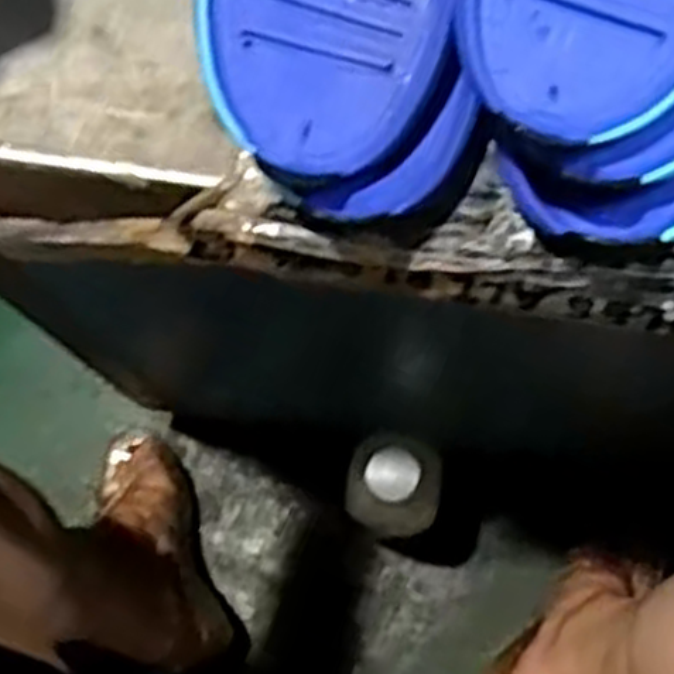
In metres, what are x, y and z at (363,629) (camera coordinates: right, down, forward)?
(0.024, 0.247, 0.994)

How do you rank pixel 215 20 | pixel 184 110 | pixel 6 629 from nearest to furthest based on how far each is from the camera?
pixel 215 20 < pixel 184 110 < pixel 6 629

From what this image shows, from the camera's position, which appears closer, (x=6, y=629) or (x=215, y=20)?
(x=215, y=20)

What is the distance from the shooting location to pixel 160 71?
1.305 feet

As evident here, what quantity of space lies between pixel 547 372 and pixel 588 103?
59.5 cm

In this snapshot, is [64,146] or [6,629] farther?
[6,629]

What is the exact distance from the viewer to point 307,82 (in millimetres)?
352

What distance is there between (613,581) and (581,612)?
46mm

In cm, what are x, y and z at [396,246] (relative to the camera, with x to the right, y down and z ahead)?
(2.0, -3.1, 36.7)

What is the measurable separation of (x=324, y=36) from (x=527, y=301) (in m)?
0.113

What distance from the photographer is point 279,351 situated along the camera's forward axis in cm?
105.9

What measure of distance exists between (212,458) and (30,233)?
0.674 m

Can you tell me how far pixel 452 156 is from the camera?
349 mm

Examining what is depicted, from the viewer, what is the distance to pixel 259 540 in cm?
102.4

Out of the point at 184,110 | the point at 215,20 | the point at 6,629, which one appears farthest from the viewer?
the point at 6,629

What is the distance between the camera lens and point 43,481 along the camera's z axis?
1052 mm

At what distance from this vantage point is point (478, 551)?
1004 millimetres

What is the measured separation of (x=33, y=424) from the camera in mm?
1070

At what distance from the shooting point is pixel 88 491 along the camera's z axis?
1.039 metres

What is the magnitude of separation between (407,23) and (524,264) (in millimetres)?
89

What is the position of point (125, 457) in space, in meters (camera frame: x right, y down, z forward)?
(-0.191, 0.105, 1.031)
